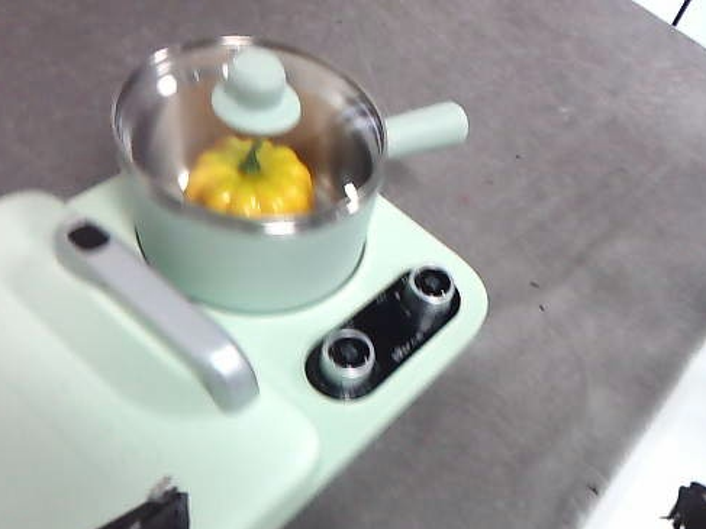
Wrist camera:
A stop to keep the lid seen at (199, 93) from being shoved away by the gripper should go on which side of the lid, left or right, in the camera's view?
left
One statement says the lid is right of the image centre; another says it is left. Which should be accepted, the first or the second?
the second
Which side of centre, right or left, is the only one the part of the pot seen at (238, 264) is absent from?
right
